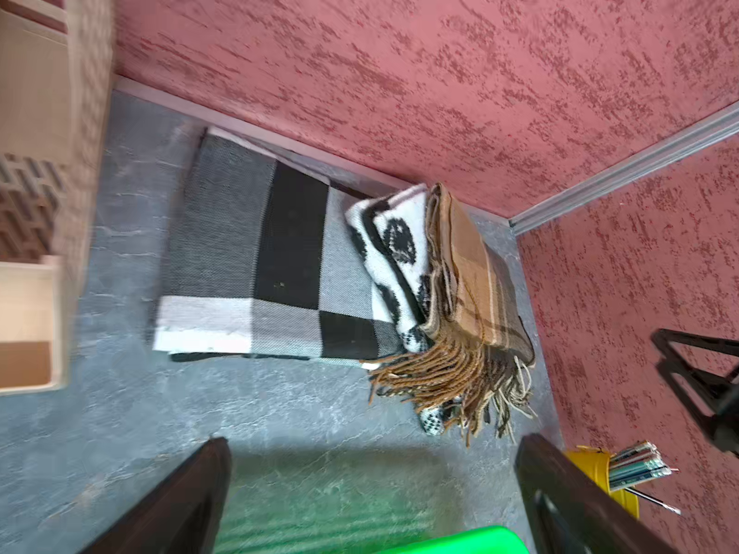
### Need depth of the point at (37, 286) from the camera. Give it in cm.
20.1 centimetres.

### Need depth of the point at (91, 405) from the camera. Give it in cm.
25.1 centimetres.

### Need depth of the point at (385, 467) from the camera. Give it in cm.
38.0 centimetres.

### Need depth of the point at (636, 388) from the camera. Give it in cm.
58.0 centimetres.

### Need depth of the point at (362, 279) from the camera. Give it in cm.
41.7 centimetres.

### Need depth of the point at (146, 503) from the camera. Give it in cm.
6.9 centimetres.

